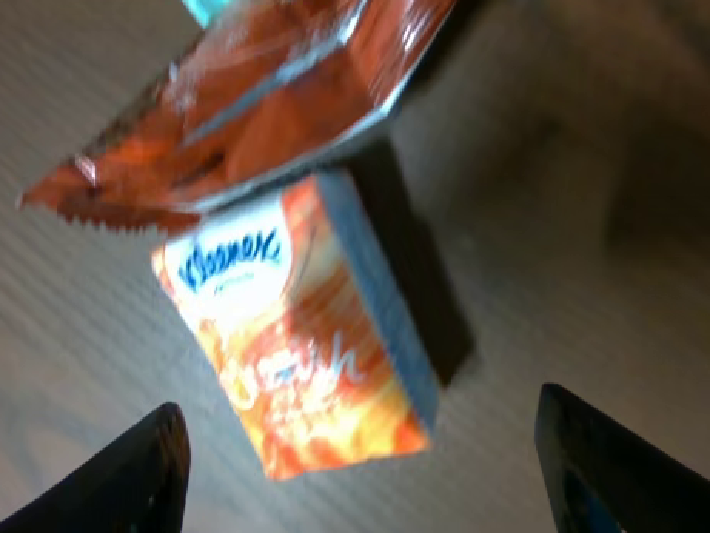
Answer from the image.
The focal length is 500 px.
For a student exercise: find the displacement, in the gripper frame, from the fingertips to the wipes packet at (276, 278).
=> 0.017 m to the left, 0.018 m up, 0.031 m forward
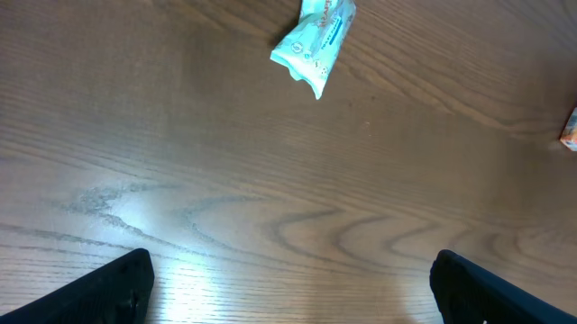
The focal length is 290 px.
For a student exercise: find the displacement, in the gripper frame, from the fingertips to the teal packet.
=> 0.017 m to the right, 0.038 m up, 0.285 m forward
